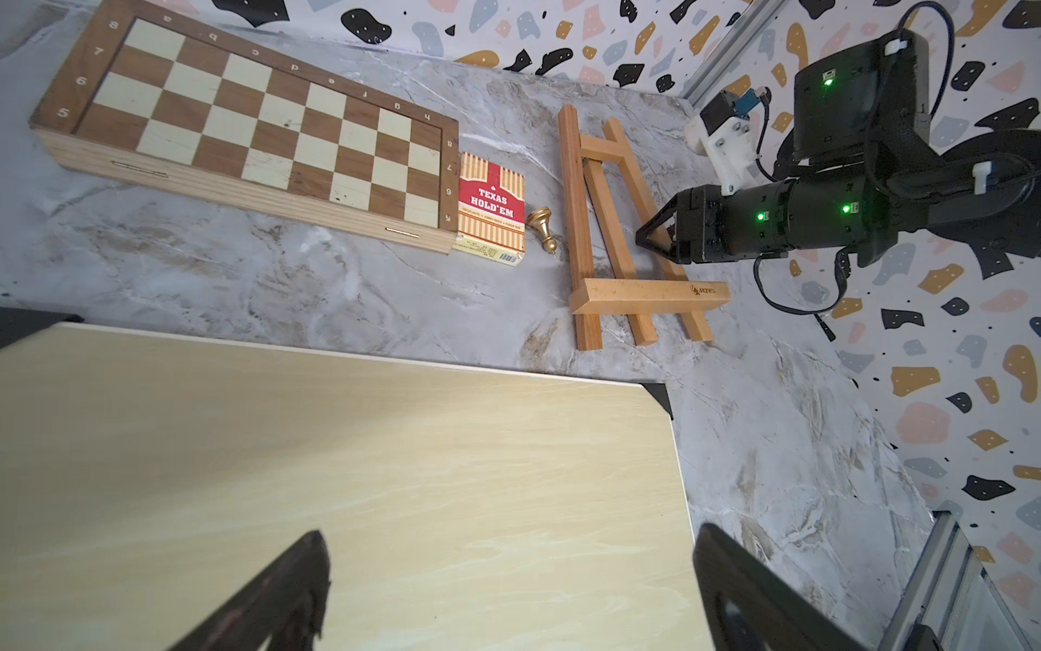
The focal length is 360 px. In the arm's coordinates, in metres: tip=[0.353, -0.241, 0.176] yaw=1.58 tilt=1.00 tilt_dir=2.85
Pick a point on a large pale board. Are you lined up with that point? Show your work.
Large pale board: pixel (489, 491)
Going straight down, the gripper lands at: (405, 541)
Error right in the picture ≈ 0.055 m
Error up in the picture ≈ 0.028 m
Picture right, in the arm's axes = (cos(yaw), sin(yaw)) = (cos(1.58), sin(1.58)) = (-0.009, 1.000)
Picture up, in the arm's axes = (-sin(yaw), cos(yaw)) = (-1.000, -0.009)
Move = error right * picture right + error up * picture up = 0.055 * (-0.009, 1.000) + 0.028 * (-1.000, -0.009) = (-0.028, 0.055) m
New position = tip + move = (0.353, -0.241) + (-0.028, 0.055) = (0.325, -0.186) m
Distance to move = sqrt((-0.028)^2 + 0.055^2) = 0.062 m
Lined up (within 0.02 m)? 0.062 >= 0.02, so no
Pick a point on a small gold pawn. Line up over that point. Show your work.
Small gold pawn: pixel (540, 218)
Going straight down, the gripper lands at: (405, 541)
Error right in the picture ≈ 0.092 m
Error up in the picture ≈ 0.262 m
Picture right, in the arm's axes = (cos(yaw), sin(yaw)) = (cos(1.58), sin(1.58)) = (-0.009, 1.000)
Picture up, in the arm's axes = (-sin(yaw), cos(yaw)) = (-1.000, -0.009)
Move = error right * picture right + error up * picture up = 0.092 * (-0.009, 1.000) + 0.262 * (-1.000, -0.009) = (-0.263, 0.090) m
New position = tip + move = (0.353, -0.241) + (-0.263, 0.090) = (0.090, -0.151) m
Distance to move = sqrt((-0.263)^2 + 0.090^2) = 0.278 m
Lined up already (within 0.02 m)? 0.278 >= 0.02, so no
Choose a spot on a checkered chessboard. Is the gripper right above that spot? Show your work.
Checkered chessboard: pixel (190, 104)
Going straight down, the gripper lands at: (405, 541)
Error right in the picture ≈ -0.172 m
Error up in the picture ≈ 0.237 m
Picture right, in the arm's axes = (cos(yaw), sin(yaw)) = (cos(1.58), sin(1.58)) = (-0.009, 1.000)
Picture up, in the arm's axes = (-sin(yaw), cos(yaw)) = (-1.000, -0.009)
Move = error right * picture right + error up * picture up = -0.172 * (-0.009, 1.000) + 0.237 * (-1.000, -0.009) = (-0.235, -0.174) m
New position = tip + move = (0.353, -0.241) + (-0.235, -0.174) = (0.118, -0.415) m
Distance to move = sqrt((-0.235)^2 + (-0.174)^2) = 0.292 m
Lined up (within 0.02 m)? 0.292 >= 0.02, so no
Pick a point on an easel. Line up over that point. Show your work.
Easel: pixel (619, 294)
Going straight down, the gripper lands at: (405, 541)
Error right in the picture ≈ 0.153 m
Error up in the picture ≈ 0.177 m
Picture right, in the arm's axes = (cos(yaw), sin(yaw)) = (cos(1.58), sin(1.58)) = (-0.009, 1.000)
Picture up, in the arm's axes = (-sin(yaw), cos(yaw)) = (-1.000, -0.009)
Move = error right * picture right + error up * picture up = 0.153 * (-0.009, 1.000) + 0.177 * (-1.000, -0.009) = (-0.178, 0.151) m
New position = tip + move = (0.353, -0.241) + (-0.178, 0.151) = (0.175, -0.090) m
Distance to move = sqrt((-0.178)^2 + 0.151^2) = 0.233 m
Lined up already (within 0.02 m)? 0.233 >= 0.02, so no
